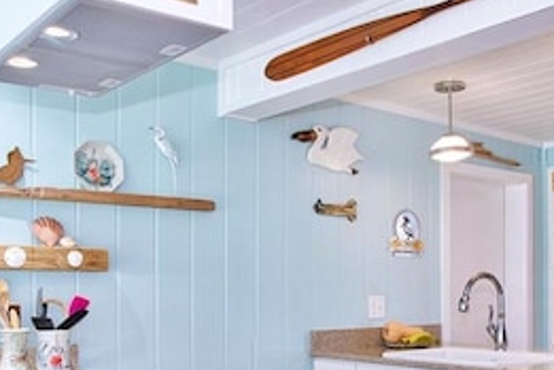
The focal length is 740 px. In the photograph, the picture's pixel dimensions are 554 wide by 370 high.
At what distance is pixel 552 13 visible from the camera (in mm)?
2101

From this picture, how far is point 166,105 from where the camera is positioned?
10.3 ft

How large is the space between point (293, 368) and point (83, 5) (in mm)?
2215

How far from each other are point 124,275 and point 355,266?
1.29 metres

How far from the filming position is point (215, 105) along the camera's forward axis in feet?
10.8

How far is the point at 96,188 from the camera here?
9.44 ft

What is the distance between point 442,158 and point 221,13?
6.20ft

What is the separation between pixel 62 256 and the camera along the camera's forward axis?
2664mm

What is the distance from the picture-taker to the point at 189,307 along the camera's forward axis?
3.06 m

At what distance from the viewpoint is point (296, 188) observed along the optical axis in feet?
11.6

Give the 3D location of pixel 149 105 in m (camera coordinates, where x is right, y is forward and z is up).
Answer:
(-0.52, 3.08, 0.31)

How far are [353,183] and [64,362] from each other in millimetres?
1820

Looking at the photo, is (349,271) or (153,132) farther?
(349,271)

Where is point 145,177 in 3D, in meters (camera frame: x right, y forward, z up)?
(-0.53, 3.02, 0.02)

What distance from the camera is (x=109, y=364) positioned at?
9.21ft

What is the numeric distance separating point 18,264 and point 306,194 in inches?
57.9

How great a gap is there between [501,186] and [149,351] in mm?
2770

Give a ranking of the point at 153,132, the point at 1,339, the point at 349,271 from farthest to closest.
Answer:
1. the point at 349,271
2. the point at 153,132
3. the point at 1,339

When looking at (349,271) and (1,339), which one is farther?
(349,271)

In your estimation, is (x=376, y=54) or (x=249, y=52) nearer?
(x=376, y=54)

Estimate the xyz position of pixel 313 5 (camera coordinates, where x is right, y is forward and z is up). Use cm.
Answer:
(12, 266, 61)

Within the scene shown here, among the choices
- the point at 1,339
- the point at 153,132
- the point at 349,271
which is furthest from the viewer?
the point at 349,271

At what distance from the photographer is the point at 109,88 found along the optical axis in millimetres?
2228
